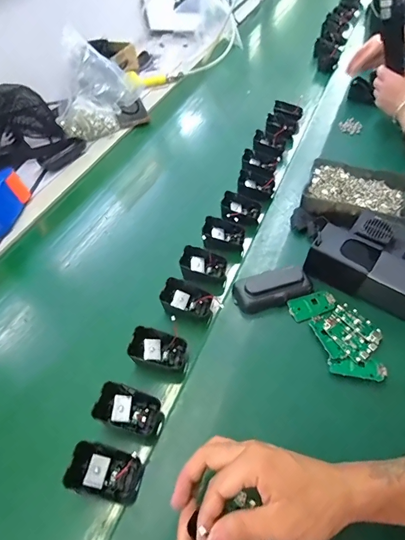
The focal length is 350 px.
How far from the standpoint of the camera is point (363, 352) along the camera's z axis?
0.43 m

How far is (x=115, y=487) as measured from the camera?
35.7cm

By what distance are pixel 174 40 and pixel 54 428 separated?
1243 millimetres

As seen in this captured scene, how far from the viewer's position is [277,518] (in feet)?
0.87

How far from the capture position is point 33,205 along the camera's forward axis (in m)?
0.71

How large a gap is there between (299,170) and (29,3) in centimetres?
95.7

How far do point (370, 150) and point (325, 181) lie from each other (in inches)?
7.53

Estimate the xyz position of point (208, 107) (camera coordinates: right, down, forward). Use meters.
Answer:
(0.015, -0.420, 0.906)

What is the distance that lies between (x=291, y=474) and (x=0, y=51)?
1.25 metres

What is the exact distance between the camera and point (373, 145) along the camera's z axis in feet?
2.37

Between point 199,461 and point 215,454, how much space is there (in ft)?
0.05

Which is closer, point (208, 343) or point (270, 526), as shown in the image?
point (270, 526)

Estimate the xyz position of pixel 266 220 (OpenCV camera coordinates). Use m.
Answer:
(0.111, -0.085, 0.609)

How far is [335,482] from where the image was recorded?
0.28 m

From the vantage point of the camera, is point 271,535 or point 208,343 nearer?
point 271,535

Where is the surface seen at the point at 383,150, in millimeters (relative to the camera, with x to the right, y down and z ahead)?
(362, -239, 704)

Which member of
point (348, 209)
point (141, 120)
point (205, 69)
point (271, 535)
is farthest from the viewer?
point (205, 69)

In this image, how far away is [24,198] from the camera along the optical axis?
676 mm

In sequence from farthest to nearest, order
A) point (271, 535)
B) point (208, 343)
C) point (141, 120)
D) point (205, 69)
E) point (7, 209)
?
point (205, 69) → point (141, 120) → point (7, 209) → point (208, 343) → point (271, 535)

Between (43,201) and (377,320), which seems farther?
(43,201)

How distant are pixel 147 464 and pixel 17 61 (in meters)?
1.16

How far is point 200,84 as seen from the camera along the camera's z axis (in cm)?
103.6

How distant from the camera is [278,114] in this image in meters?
0.78
